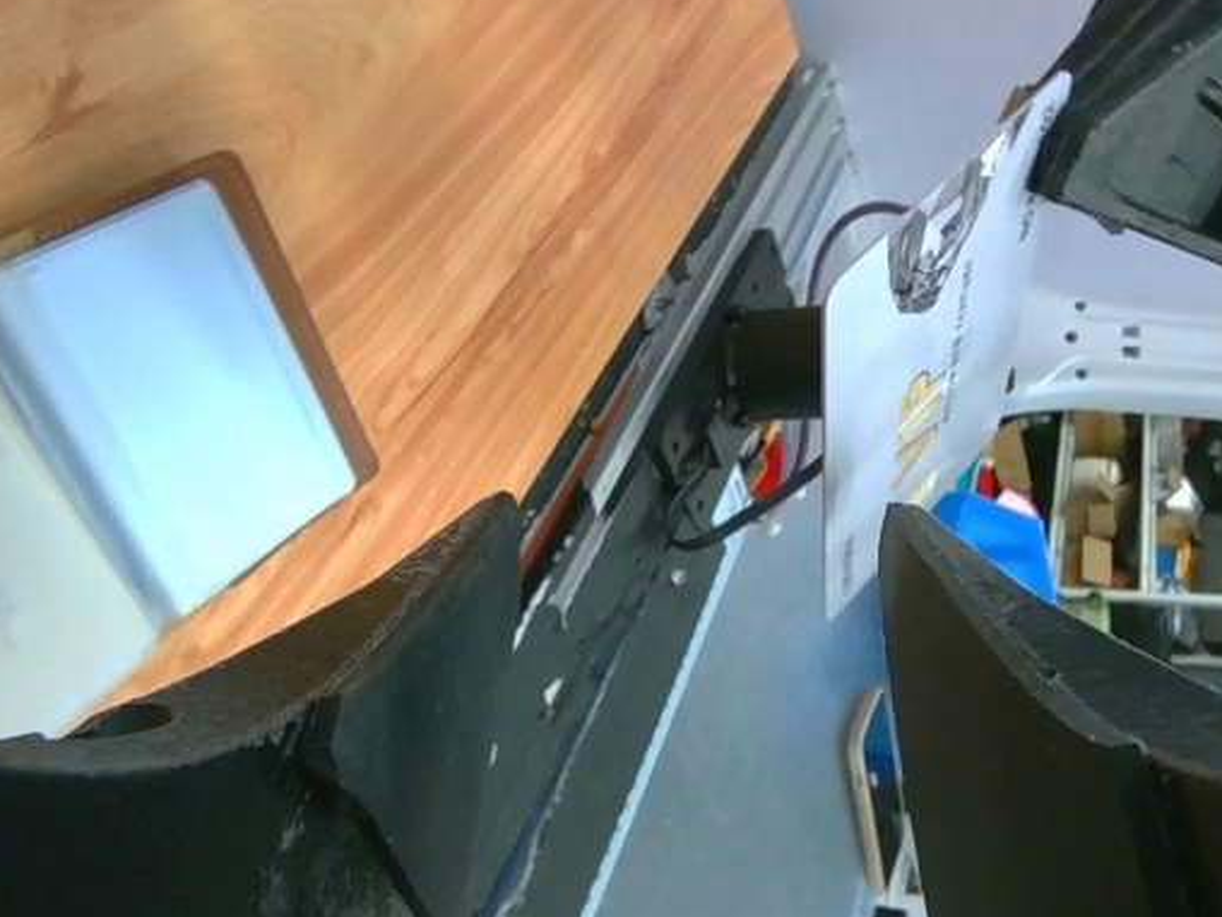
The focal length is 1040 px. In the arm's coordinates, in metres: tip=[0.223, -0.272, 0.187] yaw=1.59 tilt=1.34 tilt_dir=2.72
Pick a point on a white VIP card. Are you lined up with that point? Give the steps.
White VIP card: at (927, 299)
Spot straight below the gripper: (22, 531)
Offset right in the image ~ 0.013 m
Offset up in the image ~ 0.032 m
Image right, in the arm's axes = (cos(yaw), sin(yaw)) = (cos(1.59), sin(1.59)) = (-0.019, 1.000)
Image up, in the arm's axes = (-sin(yaw), cos(yaw)) = (-1.000, -0.019)
Move = offset right * image right + offset up * image up = 0.013 * (-0.019, 1.000) + 0.032 * (-1.000, -0.019) = (-0.032, 0.012) m
Target = tip + move = (0.223, -0.272) + (-0.032, 0.012) = (0.191, -0.260) m
Length of the move = sqrt((-0.032)**2 + 0.012**2) = 0.034 m
Lined up (within 0.02 m)? 0.034 >= 0.02, so no
